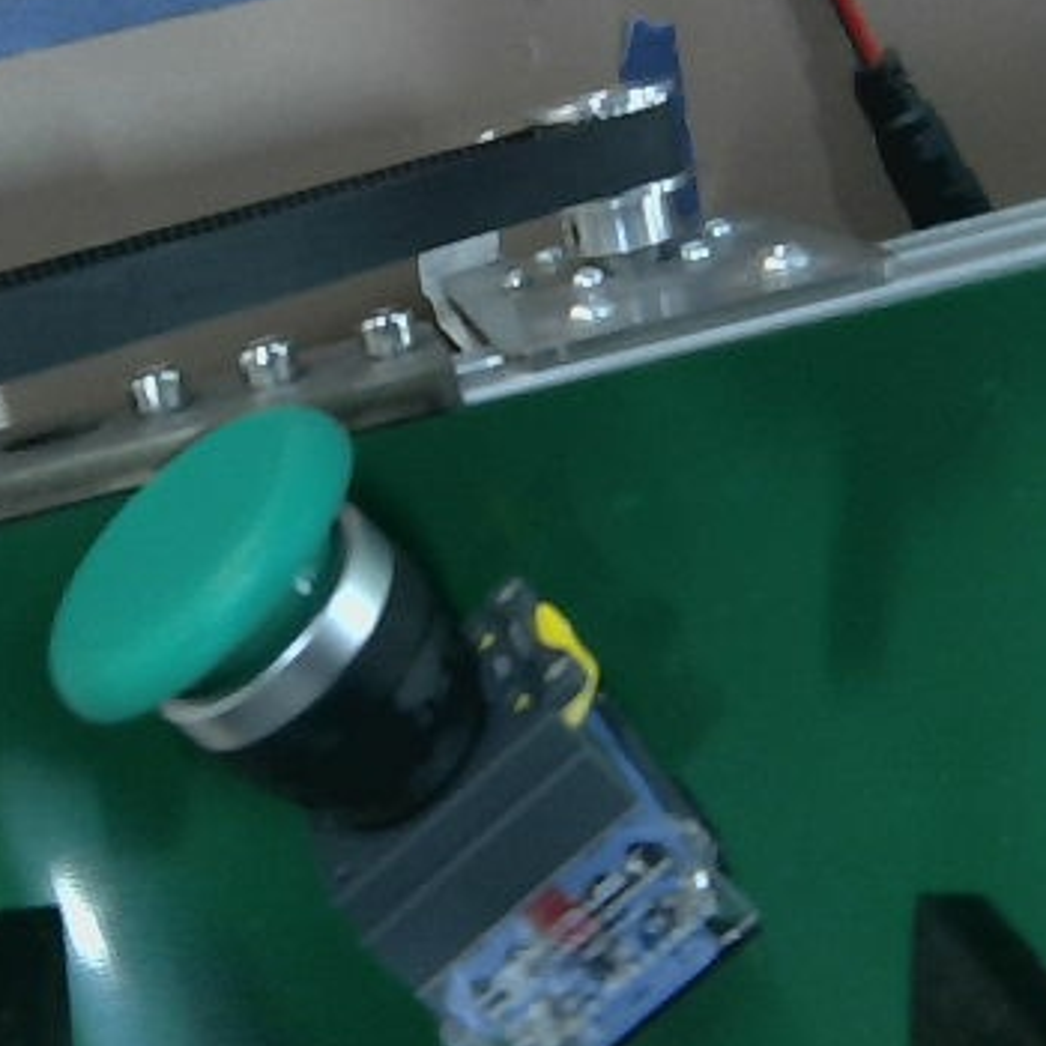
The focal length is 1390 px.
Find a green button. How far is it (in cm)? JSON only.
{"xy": [213, 566], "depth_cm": 13.8}
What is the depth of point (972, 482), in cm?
16.9
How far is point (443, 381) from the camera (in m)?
0.161
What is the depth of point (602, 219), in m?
0.189
